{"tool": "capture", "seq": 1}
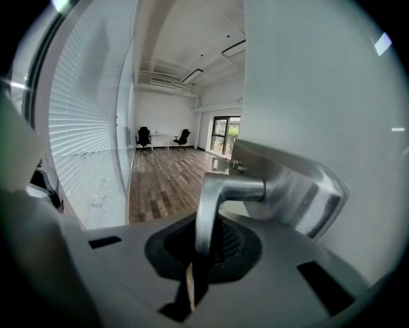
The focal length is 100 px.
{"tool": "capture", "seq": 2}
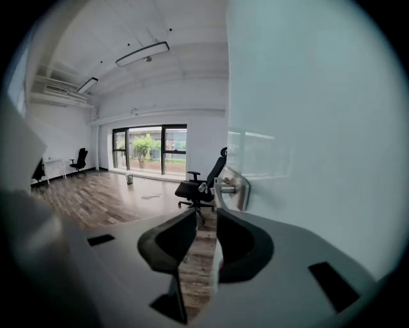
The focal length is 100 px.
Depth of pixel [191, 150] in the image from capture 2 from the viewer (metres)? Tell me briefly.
2.77 m, roughly.
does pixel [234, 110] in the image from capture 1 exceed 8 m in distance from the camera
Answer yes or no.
No
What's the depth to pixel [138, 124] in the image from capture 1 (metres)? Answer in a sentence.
It's 3.76 m away.
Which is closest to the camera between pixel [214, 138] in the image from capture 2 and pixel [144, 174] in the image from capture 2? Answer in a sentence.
I'd say pixel [214, 138] in the image from capture 2.
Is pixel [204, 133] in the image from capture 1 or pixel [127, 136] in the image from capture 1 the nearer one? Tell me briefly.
Pixel [127, 136] in the image from capture 1.
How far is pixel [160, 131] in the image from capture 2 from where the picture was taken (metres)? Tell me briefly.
Maybe 3.07 m.
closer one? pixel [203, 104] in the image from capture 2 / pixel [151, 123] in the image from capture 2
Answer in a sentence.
It looks like pixel [203, 104] in the image from capture 2 is nearer.
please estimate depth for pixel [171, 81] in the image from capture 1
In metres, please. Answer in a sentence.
The camera is 3.35 m from pixel [171, 81] in the image from capture 1.
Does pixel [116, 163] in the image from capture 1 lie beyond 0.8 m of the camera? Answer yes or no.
Yes
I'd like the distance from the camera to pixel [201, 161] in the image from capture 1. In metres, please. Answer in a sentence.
The camera is 3.49 m from pixel [201, 161] in the image from capture 1.
